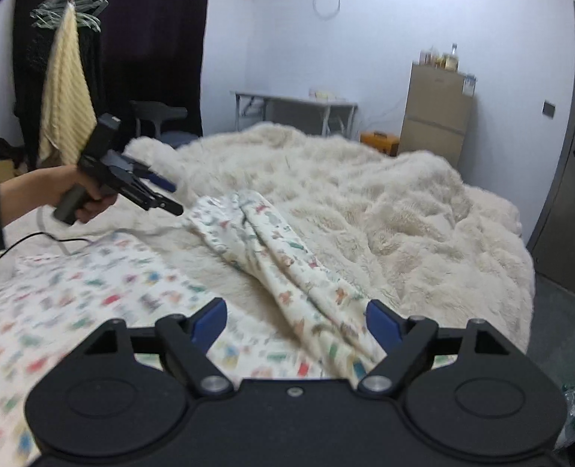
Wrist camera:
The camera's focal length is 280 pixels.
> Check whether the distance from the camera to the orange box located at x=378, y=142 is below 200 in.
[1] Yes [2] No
1
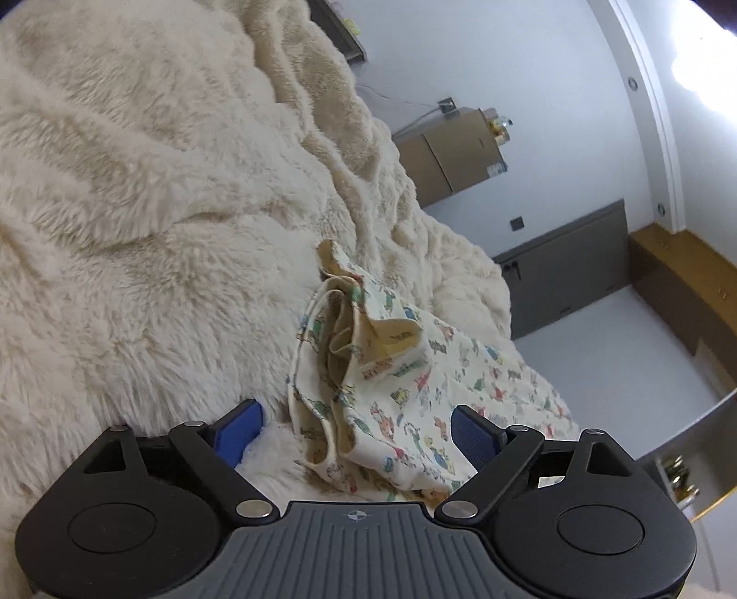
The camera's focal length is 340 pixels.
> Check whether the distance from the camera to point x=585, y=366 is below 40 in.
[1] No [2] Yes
1
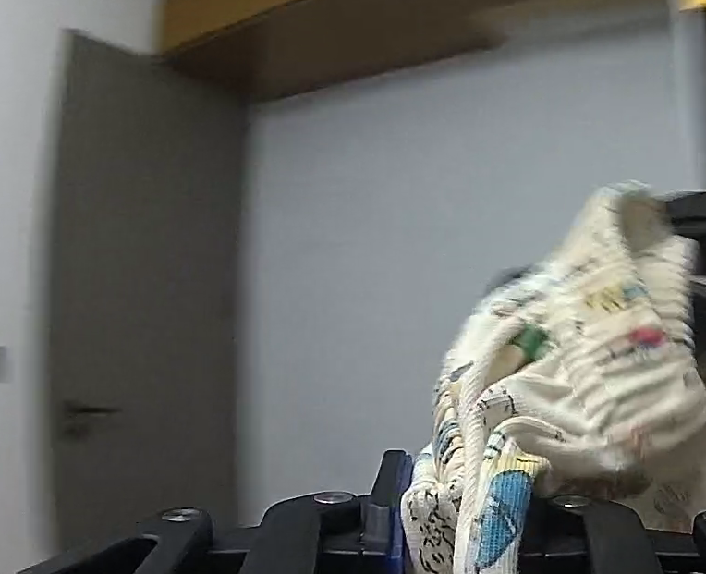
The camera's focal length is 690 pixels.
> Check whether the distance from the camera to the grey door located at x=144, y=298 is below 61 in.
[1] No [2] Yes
1
